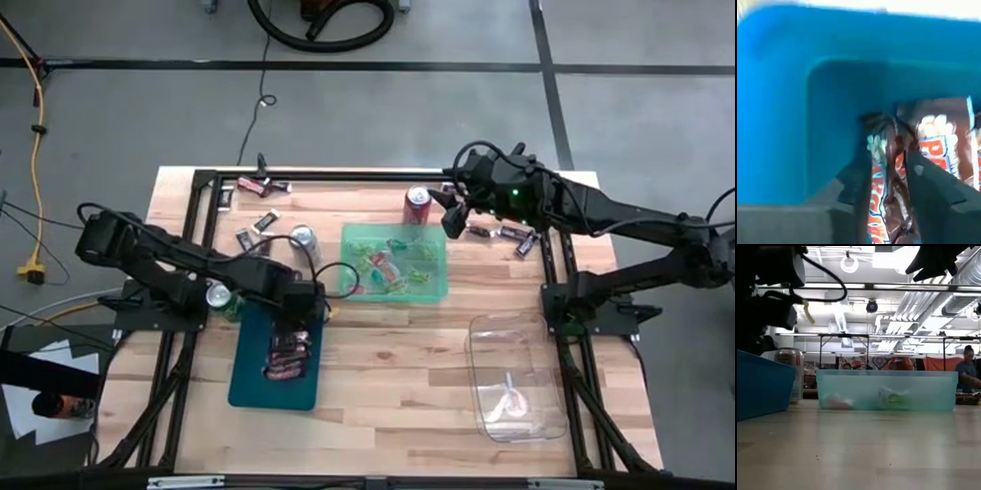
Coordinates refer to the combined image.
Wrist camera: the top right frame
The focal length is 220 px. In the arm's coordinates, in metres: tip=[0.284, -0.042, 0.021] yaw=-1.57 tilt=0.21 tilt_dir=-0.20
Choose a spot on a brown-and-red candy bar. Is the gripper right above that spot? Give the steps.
Brown-and-red candy bar: at (884, 152)
Where the gripper would land: (890, 159)
Gap right in the picture: about -0.004 m
Gap up in the picture: about 0.004 m
Picture right, in the arm's axes = (cos(yaw), sin(yaw)) = (cos(-1.57), sin(-1.57)) = (0.001, -1.000)
Picture up, in the arm's axes = (-sin(yaw), cos(yaw)) = (1.000, 0.001)
Move = gap right * picture right + gap up * picture up = -0.004 * (0.001, -1.000) + 0.004 * (1.000, 0.001) = (0.004, 0.004) m
Target = tip + move = (0.284, -0.042) + (0.004, 0.004) = (0.288, -0.038) m
Length of the move = sqrt(0.004^2 + 0.004^2) = 0.006 m
Lined up (within 0.02 m)? 0.006 < 0.02, so yes
